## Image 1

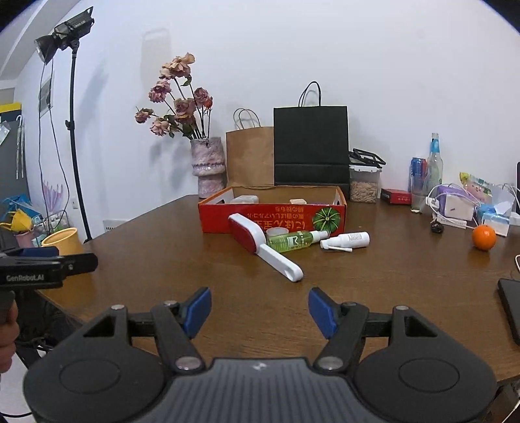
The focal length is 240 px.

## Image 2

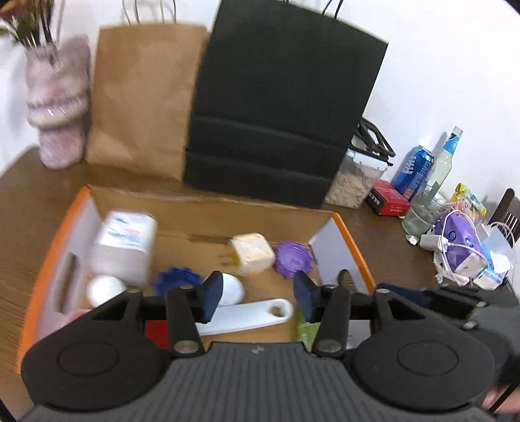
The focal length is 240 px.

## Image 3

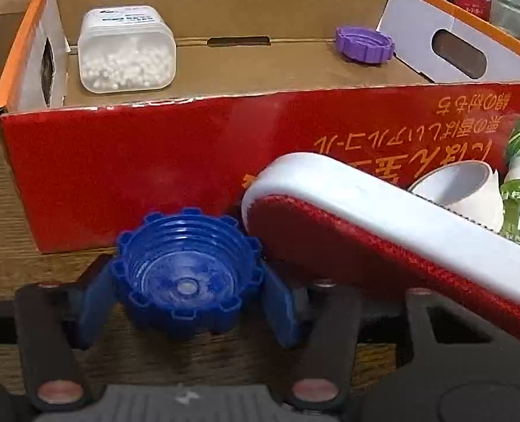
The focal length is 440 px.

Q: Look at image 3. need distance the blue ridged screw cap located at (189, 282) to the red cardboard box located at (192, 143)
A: 4.9 cm.
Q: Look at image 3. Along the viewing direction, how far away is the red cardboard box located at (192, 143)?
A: 15.2 cm.
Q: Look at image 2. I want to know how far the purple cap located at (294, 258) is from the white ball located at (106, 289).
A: 23.0 cm.
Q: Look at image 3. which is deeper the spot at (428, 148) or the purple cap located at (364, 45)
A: The purple cap located at (364, 45).
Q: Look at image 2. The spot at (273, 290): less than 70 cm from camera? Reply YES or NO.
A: YES.
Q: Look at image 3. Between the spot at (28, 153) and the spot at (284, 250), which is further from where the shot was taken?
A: The spot at (284, 250).
